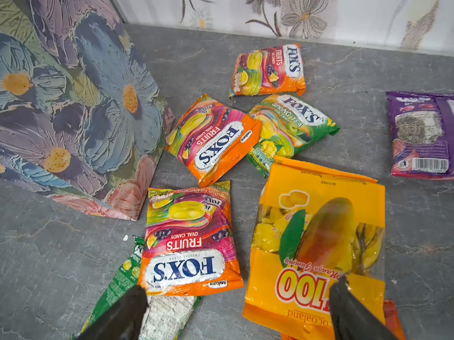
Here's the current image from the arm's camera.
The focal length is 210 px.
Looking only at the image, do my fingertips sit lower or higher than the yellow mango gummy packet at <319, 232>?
lower
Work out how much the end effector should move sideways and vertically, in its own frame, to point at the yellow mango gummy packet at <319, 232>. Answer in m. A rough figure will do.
0.09 m right; 0.06 m down
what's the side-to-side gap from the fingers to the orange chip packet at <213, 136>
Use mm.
32 mm left
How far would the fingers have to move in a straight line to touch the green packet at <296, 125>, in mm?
approximately 289 mm
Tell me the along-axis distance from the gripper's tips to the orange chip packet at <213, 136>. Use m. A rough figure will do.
approximately 0.27 m
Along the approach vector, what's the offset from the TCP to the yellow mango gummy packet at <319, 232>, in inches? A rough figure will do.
approximately 5 in
